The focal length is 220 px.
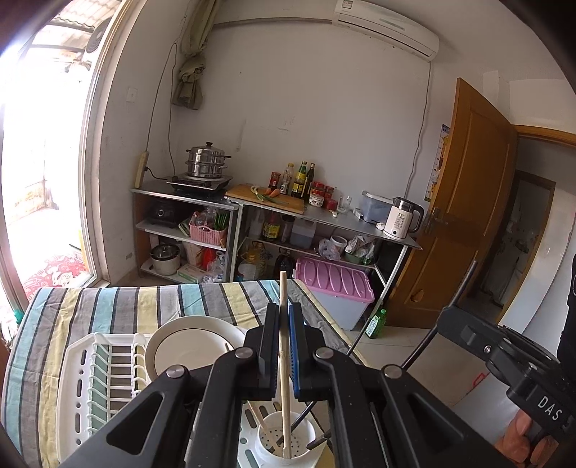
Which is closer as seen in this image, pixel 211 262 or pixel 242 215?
pixel 242 215

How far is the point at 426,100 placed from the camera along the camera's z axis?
1143 mm

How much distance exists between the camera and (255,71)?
1.198m

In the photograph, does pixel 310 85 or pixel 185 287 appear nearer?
pixel 185 287

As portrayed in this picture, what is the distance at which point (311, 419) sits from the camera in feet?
0.834

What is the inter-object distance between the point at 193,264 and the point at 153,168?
0.768 meters

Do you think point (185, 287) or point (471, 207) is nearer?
point (185, 287)

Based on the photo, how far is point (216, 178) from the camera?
1.271m

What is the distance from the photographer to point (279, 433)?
20.3 cm

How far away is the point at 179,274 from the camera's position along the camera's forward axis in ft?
4.804

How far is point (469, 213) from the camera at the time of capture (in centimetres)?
114.3

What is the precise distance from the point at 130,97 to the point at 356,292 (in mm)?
1810

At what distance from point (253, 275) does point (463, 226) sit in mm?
1565

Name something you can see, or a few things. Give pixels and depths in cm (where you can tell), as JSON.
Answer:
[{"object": "pale chopstick", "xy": [283, 288]}, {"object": "drying rack", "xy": [77, 382]}, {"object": "plate", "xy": [194, 342], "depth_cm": 28.6}, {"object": "white cup", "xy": [305, 438], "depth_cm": 19.5}, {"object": "striped table", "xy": [119, 302], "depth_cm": 36.5}]

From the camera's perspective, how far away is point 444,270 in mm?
1353

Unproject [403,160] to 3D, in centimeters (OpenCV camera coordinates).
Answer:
(88.5, -69.2, 138.8)

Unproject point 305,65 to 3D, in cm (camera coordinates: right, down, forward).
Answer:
(14.7, -134.2, 116.7)

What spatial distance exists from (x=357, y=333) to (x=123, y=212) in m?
1.776
